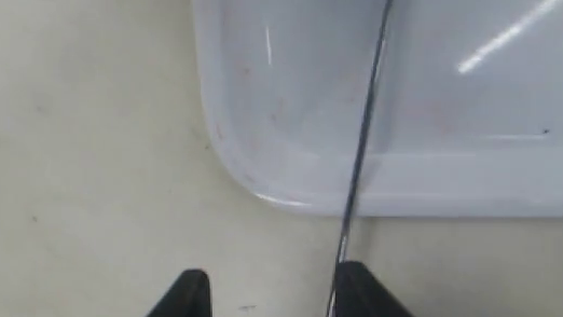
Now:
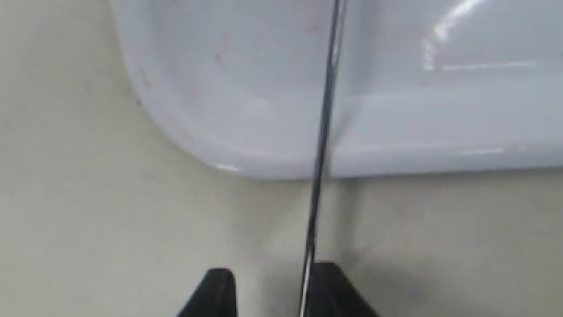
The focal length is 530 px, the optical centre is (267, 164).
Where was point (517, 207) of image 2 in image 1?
[506, 247]
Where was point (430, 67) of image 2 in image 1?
[441, 135]
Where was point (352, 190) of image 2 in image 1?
[373, 227]
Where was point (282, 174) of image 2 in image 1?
[320, 211]
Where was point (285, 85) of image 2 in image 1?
[326, 141]
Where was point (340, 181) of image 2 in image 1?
[365, 219]
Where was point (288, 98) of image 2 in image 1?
[328, 152]
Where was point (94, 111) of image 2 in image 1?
[172, 152]
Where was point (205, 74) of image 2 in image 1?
[264, 130]
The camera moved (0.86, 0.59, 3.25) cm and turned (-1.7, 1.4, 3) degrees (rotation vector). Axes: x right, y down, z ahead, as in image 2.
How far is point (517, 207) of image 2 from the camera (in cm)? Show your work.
Same point in image 1: (506, 247)
Lens distortion: small
With the camera's turn undone = (506, 247) rotated by (1.7, -1.4, -3) degrees = (493, 218)
Disparity in x = 493 - 517 = -24 px
Pixels from centre = 493 - 267 = 226 px
Depth = (focal length * move right - pixels from centre * move ahead) / disparity = (530 * 0.86 - 226 * 3.25) / (-24) = (455.8 - 734.5) / (-24) = -278.7 / (-24) = 11.6 cm
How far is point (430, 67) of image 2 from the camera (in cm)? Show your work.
Same point in image 1: (441, 135)
Lens distortion: small
With the camera's turn undone = (441, 135) rotated by (1.7, -1.4, -3) degrees = (425, 111)
Disparity in y = 111 - 67 = 44 px
Pixels from centre = 111 - 164 = -53 px
Depth = (focal length * move down - pixels from centre * move ahead) / disparity = (530 * 0.59 - (-53) * 3.25) / 44 = (312.7 - (-172.25)) / 44 = 484.95 / 44 = 11.0 cm
